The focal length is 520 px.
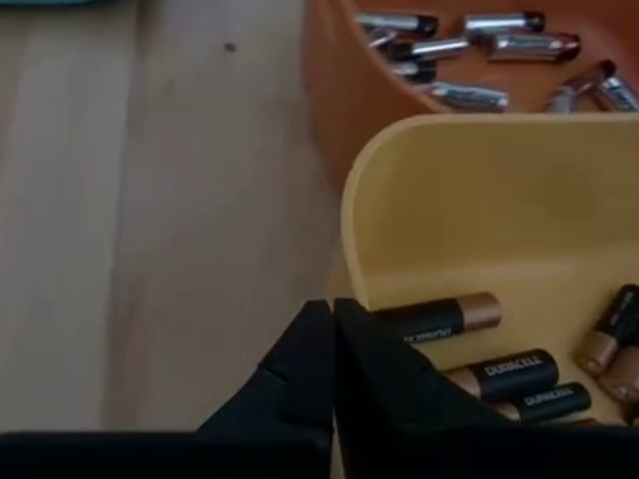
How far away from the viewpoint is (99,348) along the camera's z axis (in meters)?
0.17

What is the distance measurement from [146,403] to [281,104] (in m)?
0.14

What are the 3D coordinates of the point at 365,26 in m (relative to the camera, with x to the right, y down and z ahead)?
(0.022, -0.105, 0.259)

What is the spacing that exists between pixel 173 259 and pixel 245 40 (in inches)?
4.64

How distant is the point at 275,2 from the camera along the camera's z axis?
0.854 feet

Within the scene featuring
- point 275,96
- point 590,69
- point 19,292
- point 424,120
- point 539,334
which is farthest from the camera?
point 590,69

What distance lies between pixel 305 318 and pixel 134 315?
101mm

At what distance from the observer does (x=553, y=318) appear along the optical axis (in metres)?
0.21

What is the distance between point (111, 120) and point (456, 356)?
0.532 ft

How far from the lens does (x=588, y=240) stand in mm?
208

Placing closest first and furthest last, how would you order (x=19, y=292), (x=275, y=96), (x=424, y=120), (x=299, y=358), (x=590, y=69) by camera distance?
(x=299, y=358) → (x=424, y=120) → (x=19, y=292) → (x=275, y=96) → (x=590, y=69)

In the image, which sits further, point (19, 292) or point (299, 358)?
point (19, 292)

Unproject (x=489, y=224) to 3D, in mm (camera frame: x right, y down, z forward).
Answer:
(57, -5, 184)

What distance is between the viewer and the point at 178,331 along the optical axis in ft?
0.58

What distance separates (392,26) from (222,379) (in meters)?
0.19

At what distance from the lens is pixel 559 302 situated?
210 millimetres

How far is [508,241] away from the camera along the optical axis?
0.644 feet

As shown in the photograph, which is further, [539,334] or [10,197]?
[539,334]

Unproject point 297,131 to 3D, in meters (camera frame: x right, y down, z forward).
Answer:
(-0.010, -0.047, 0.227)

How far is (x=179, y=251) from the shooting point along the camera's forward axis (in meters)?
0.19

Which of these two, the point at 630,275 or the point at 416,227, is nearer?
the point at 416,227

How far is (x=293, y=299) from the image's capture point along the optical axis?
191mm

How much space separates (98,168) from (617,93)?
24.9cm
